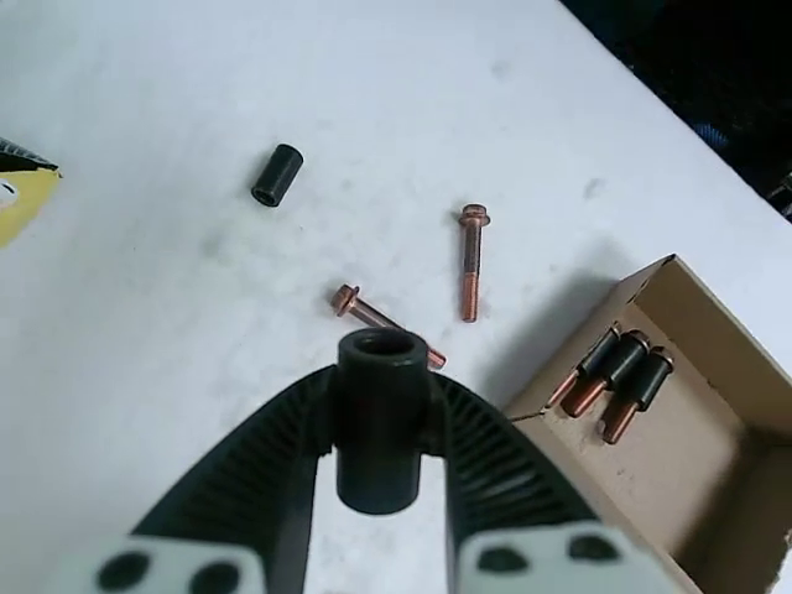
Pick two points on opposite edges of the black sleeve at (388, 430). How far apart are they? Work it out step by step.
True span ≈ 4.1 cm
Edge pixels: (382, 328), (393, 512)
Span in pixels = √((393 − 382)² + (512 − 328)²) = 184 px
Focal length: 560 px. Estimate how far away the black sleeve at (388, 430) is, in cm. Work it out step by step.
Depth = focal length × true span ÷ span in pixels = 560 × 4.1 ÷ 184 = 12.5 cm
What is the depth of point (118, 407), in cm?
26.7
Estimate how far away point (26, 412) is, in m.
0.255
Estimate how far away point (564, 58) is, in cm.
43.3
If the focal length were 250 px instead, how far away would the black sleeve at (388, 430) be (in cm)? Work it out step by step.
Depth = focal length × true span ÷ span in pixels = 250 × 4.1 ÷ 184 = 5.6 cm
